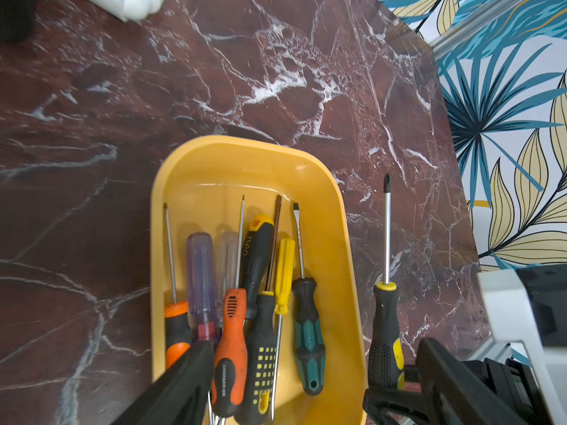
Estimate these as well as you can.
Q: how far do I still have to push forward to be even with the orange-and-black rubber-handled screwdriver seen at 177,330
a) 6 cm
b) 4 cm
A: a
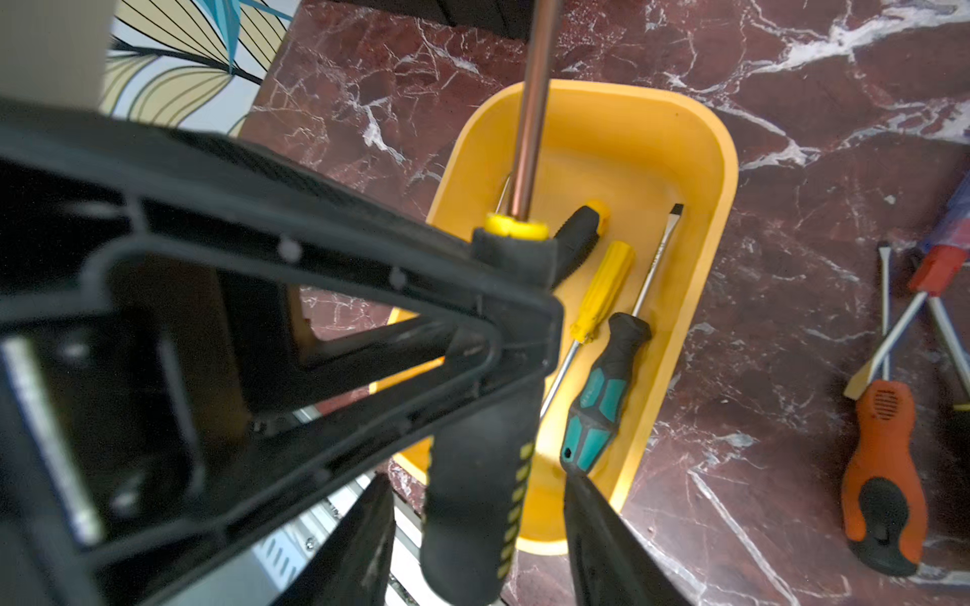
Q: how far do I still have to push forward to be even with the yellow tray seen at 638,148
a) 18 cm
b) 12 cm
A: a
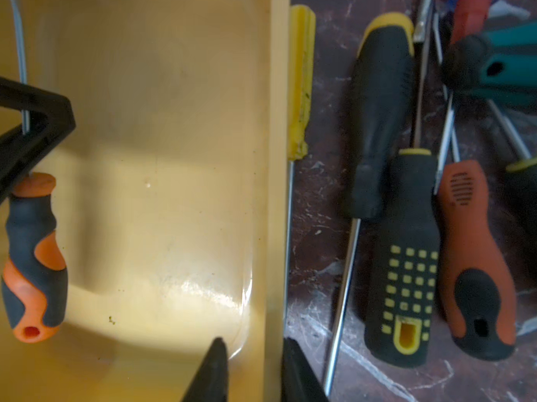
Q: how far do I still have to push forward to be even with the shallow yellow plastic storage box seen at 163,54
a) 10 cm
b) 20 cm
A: a
